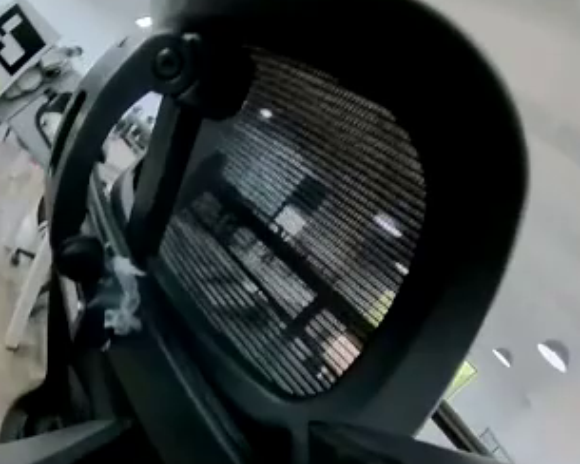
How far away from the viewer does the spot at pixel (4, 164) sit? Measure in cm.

177.6 centimeters

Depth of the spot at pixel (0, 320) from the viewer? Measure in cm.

79.4 centimeters

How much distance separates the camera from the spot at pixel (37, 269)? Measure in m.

0.741 meters

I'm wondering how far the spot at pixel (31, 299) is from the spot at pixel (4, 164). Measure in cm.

204.6 centimeters

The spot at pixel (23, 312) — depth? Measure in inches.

29.8 inches

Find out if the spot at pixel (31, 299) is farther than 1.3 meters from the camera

no

